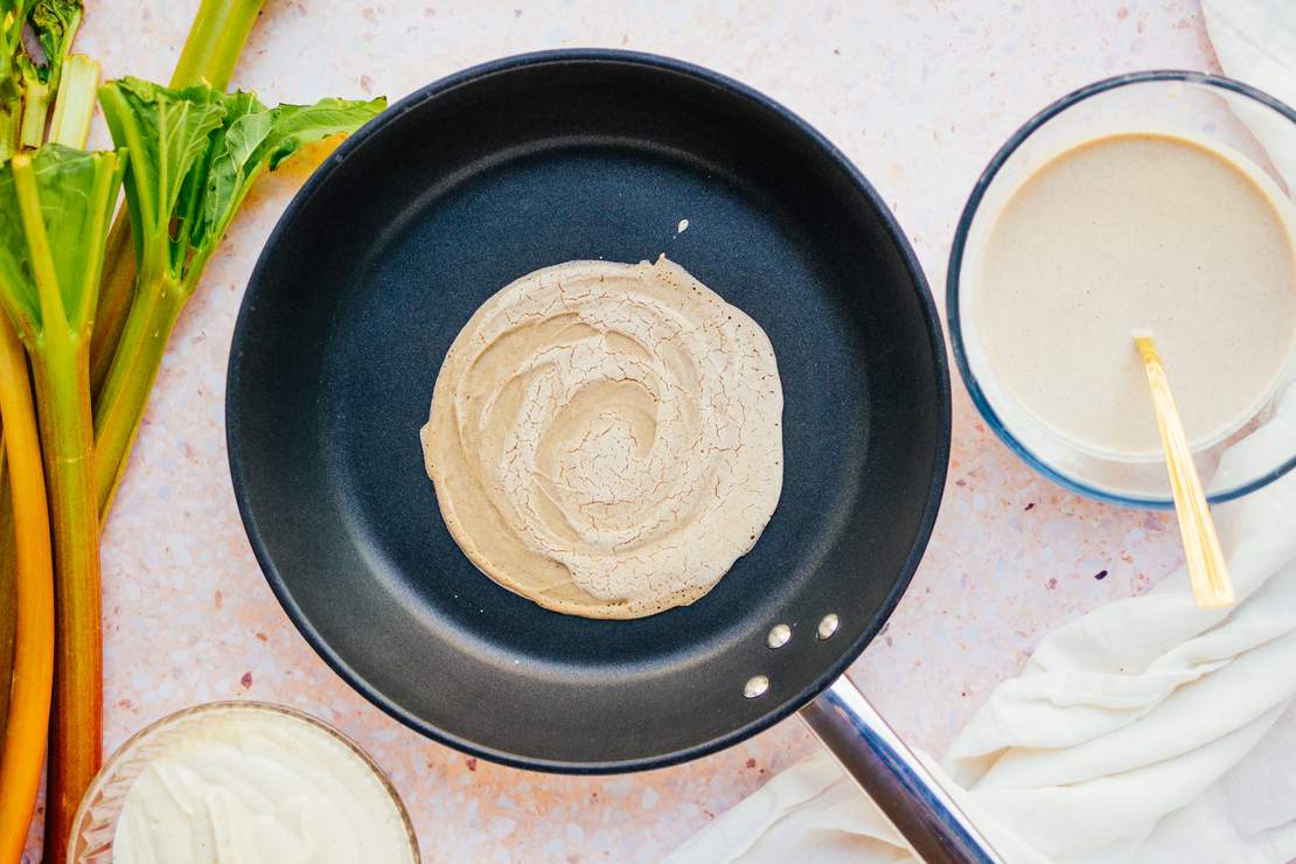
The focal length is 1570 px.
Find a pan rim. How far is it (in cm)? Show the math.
Location: (242, 468)
Edge pixels: (366, 696), (806, 126)
Apparent span = sqrt((806 - 366)**2 + (696 - 126)**2) = 720 px
Physical span ~ 27.8 cm
Distance = focal length * physical span / apparent span = 1570 * 27.8 / 720 = 60.6 cm
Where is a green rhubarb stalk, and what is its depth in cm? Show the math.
Location: (185, 217)
Edge pixels: (98, 506), (235, 93)
Apparent span = sqrt((235 - 98)**2 + (506 - 93)**2) = 435 px
Physical span ~ 17.0 cm
Distance = focal length * physical span / apparent span = 1570 * 17.0 / 435 = 61.4 cm
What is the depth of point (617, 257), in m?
0.65
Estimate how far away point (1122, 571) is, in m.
0.65
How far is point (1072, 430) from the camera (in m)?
0.62
